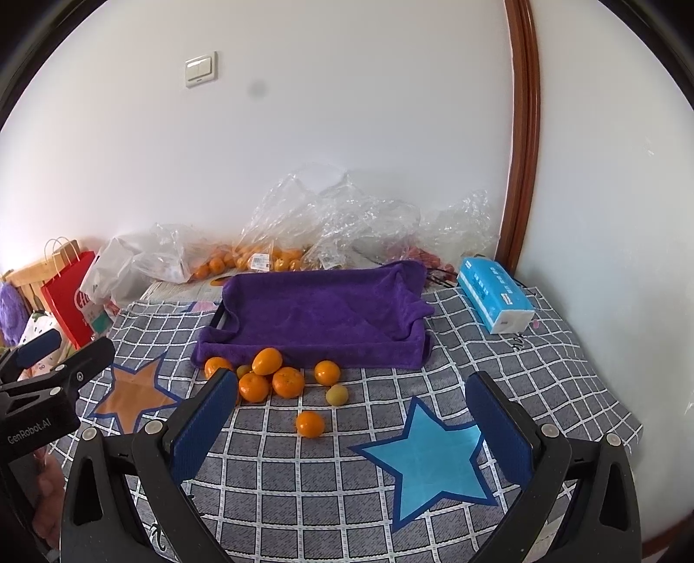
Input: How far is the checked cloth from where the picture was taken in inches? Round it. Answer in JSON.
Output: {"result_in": 9}
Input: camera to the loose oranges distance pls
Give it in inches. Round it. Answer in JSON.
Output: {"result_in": 12}
